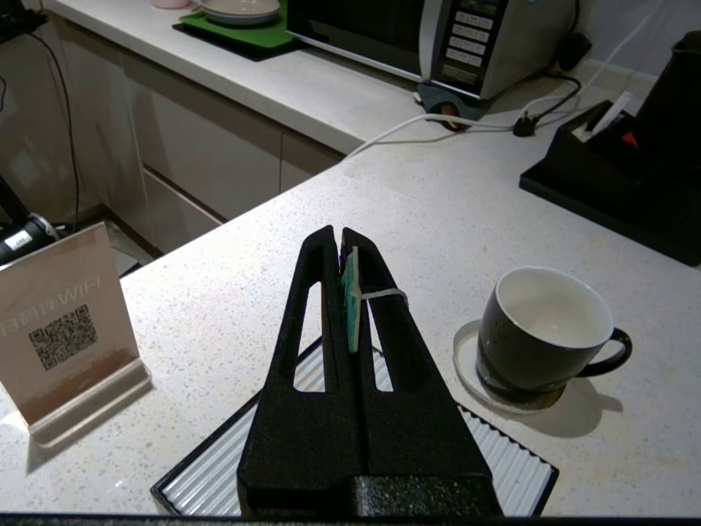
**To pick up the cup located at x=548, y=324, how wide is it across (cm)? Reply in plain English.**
Somewhere near 10.8 centimetres.

